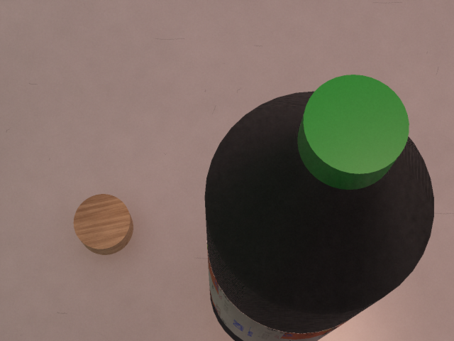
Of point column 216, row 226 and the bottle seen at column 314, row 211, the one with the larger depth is point column 216, row 226.
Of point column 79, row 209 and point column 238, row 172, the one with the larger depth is point column 79, row 209.
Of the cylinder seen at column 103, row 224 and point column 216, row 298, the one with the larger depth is the cylinder seen at column 103, row 224.
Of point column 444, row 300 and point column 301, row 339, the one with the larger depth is point column 444, row 300.
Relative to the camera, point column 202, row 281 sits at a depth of 50.9 centimeters.
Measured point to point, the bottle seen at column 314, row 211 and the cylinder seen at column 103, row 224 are 28.5 centimeters apart.
